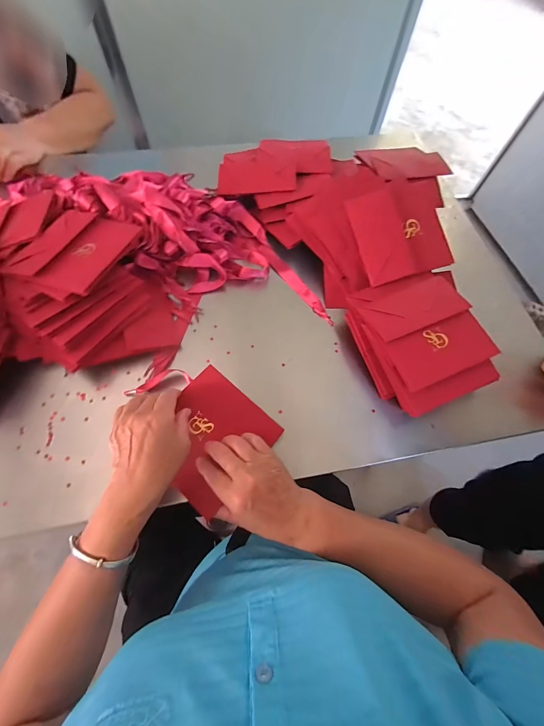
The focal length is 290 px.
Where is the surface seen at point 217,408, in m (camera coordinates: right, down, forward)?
(-0.074, 0.061, 0.390)

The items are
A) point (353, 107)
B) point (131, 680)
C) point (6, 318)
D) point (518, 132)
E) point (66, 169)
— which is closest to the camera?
point (131, 680)

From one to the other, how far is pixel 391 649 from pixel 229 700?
110 mm

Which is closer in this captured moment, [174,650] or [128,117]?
[174,650]

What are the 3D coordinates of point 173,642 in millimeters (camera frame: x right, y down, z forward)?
(-77, 216, 223)

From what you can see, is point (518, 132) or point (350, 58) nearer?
point (350, 58)

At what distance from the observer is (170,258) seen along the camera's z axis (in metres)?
0.472

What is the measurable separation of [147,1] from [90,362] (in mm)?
1231

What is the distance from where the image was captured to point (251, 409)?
15.36 inches

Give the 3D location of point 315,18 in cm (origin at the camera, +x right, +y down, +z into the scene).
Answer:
(15.8, -123.8, 103.9)

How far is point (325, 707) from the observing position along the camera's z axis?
169 mm

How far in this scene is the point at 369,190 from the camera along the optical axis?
452 mm

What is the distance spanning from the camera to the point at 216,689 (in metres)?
0.189

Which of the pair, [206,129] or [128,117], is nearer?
[128,117]

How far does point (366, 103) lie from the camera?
1.221 m

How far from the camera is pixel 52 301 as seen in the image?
14.76 inches

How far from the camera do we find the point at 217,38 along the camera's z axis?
1.025 meters

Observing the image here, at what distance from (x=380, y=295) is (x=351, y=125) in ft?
4.204

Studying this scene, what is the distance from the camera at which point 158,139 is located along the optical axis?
117.2cm

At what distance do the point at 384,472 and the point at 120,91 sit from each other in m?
1.639

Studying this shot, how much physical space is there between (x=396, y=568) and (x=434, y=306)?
32.5 centimetres

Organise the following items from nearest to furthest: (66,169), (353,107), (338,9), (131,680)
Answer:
(131,680)
(66,169)
(338,9)
(353,107)

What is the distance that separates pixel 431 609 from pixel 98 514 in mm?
340
